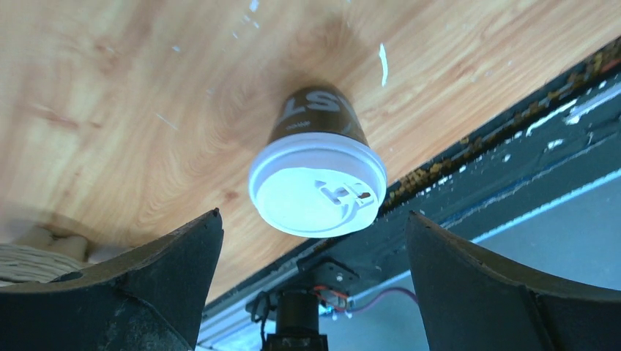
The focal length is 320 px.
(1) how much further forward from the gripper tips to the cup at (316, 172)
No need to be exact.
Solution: 4 centimeters
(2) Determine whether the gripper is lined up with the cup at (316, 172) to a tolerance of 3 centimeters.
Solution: yes
